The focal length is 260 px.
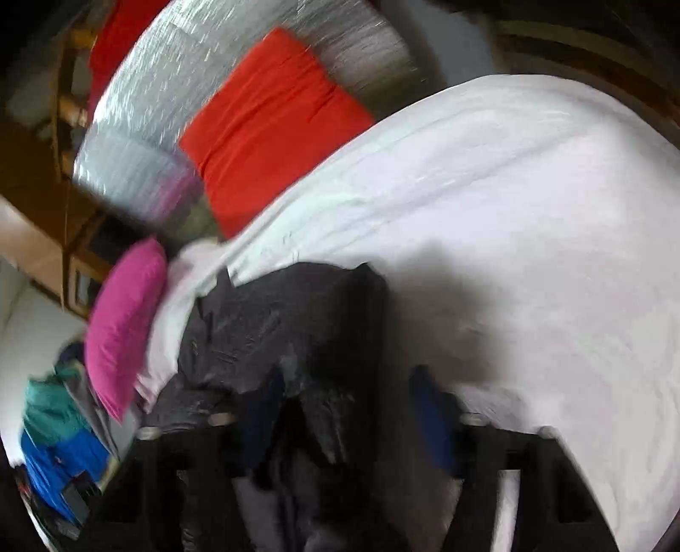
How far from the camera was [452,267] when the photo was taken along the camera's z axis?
15.7 centimetres

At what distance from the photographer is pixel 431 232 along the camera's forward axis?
180 millimetres

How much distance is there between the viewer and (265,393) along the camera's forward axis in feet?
0.297

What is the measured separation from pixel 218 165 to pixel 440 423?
610 mm

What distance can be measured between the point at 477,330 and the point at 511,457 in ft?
0.274

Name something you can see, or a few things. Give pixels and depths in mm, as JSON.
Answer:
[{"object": "black jacket", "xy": [272, 322], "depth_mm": 217}]

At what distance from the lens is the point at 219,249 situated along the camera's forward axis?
46.6cm

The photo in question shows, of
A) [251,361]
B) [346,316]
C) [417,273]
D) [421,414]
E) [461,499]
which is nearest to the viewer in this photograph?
[461,499]

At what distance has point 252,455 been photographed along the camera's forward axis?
0.069 metres

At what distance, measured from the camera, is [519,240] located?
0.434 feet

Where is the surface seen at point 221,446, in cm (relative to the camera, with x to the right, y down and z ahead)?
(-3.7, 4.4, 6.3)

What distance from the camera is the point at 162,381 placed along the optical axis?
0.456 m

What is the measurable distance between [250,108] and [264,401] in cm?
55.2

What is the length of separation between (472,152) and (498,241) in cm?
10.7

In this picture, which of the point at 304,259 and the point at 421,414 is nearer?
the point at 421,414

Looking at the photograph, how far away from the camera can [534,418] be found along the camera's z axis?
0.090 m

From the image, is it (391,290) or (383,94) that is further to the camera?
(383,94)

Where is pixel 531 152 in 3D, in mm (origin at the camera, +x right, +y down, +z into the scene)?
(151, -119, 145)
